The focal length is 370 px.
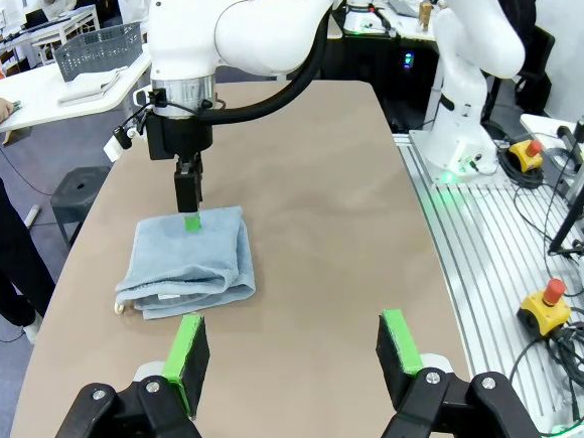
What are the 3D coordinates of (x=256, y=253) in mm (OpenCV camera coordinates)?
(-53, 51, 542)

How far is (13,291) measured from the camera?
110.1 cm

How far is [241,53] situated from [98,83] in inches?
35.24

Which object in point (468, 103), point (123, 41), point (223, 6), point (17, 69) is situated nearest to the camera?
point (223, 6)

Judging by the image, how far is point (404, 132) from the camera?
2.285 meters

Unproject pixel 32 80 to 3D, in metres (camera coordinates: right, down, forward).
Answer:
(-1.110, -0.604, 1.209)

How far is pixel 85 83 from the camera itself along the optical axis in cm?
104.8

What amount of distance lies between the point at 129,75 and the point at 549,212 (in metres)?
1.348

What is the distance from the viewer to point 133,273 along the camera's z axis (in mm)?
509

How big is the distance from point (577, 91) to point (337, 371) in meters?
3.120

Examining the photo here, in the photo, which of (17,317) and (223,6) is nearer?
(223,6)

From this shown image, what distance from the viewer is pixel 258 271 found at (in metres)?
0.518

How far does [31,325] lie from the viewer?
1.225 meters

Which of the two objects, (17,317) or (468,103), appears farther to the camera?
(17,317)

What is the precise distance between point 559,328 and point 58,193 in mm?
1763

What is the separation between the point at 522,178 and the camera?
2.843 ft

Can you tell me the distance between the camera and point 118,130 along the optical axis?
0.459m

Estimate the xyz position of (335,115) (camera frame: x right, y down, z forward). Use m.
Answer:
(0.102, -0.241, 0.825)

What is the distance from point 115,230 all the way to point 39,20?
13.244 ft

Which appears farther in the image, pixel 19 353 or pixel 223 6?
pixel 19 353

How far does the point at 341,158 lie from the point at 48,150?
2.633 metres

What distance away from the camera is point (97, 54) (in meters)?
1.068

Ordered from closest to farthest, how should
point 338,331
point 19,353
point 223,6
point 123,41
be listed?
point 223,6, point 338,331, point 123,41, point 19,353
